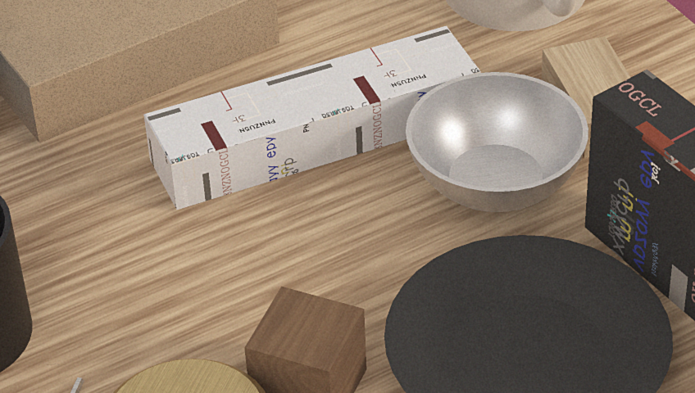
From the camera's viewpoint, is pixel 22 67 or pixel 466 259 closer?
pixel 466 259

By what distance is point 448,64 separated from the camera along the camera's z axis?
115.6 cm

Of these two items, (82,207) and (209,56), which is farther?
(209,56)

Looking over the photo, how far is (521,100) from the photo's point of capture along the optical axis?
45.17 inches

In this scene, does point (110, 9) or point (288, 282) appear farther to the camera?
point (110, 9)

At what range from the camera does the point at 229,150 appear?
3.651 ft

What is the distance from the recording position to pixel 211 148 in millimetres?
1110

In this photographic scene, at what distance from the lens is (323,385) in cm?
98.2

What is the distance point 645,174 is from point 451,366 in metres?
0.14

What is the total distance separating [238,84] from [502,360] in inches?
10.76

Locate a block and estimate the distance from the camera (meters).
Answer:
[307, 345], 0.986 meters

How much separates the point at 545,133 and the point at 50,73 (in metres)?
0.28

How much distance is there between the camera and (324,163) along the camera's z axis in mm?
1149

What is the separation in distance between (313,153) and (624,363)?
228 mm

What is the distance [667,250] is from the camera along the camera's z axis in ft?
3.42

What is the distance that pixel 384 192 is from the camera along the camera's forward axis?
3.711ft

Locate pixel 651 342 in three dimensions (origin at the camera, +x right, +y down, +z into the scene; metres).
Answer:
(0.154, 0.074, 1.022)

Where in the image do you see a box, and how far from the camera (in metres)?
(298,117), 1.126 metres

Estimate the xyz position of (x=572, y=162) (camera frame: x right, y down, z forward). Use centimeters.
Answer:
(12.2, -1.8, 108.8)
